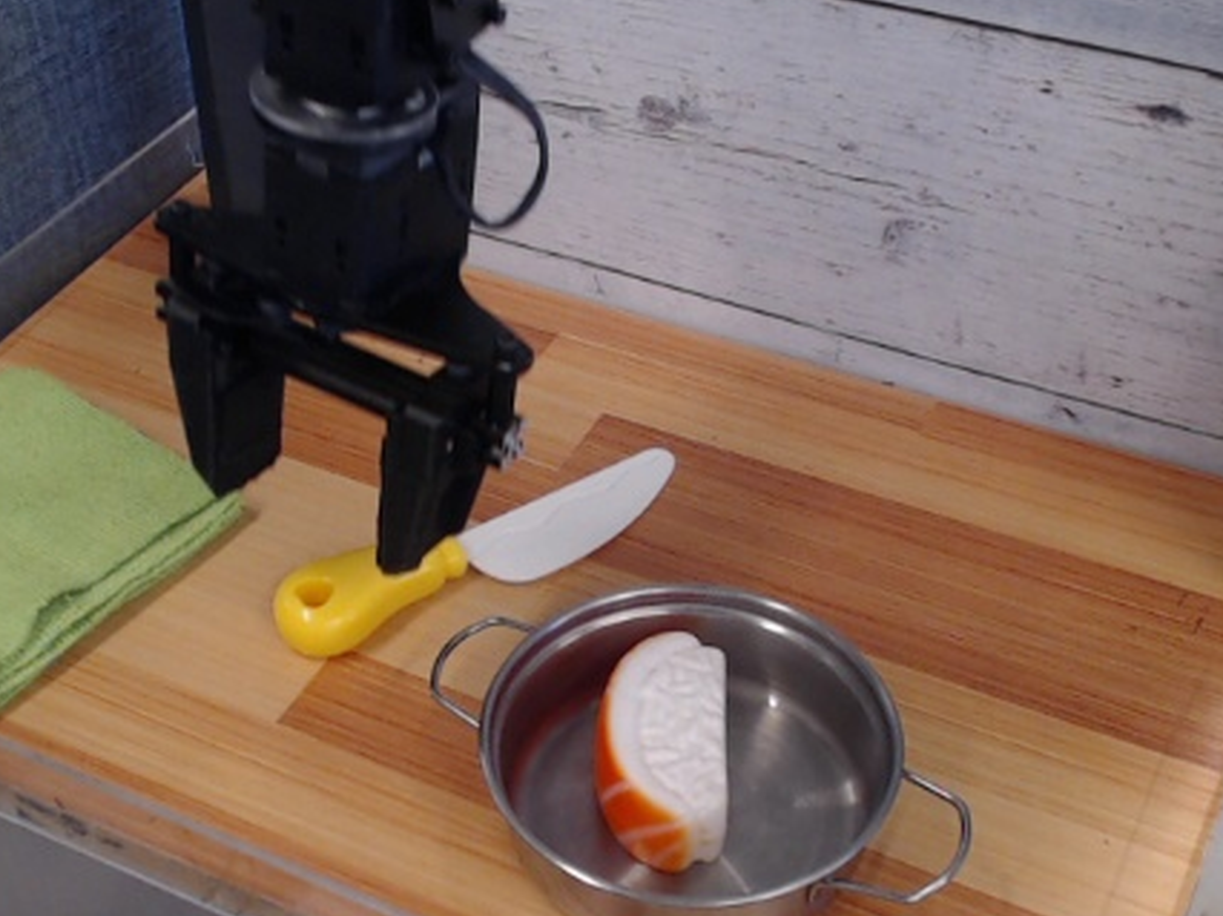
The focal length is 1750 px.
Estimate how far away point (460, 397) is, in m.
0.390
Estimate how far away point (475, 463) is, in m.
0.418
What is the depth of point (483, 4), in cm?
37.2
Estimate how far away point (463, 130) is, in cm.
39.3
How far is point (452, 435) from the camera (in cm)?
39.2
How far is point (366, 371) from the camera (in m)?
0.402
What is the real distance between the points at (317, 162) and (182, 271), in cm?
6.6
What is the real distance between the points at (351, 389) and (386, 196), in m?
0.050
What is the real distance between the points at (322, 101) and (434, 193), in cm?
3.9
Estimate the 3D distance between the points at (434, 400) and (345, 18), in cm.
8.3
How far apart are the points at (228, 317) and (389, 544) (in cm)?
6.6
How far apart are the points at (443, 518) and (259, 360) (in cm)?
5.8
